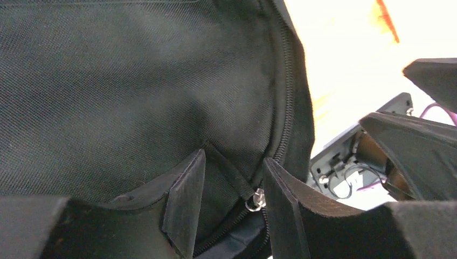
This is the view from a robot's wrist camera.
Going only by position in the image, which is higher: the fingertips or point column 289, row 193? The fingertips.
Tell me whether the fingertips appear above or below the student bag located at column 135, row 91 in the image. Below.
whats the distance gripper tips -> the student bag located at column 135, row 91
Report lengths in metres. Approx. 0.072 metres.
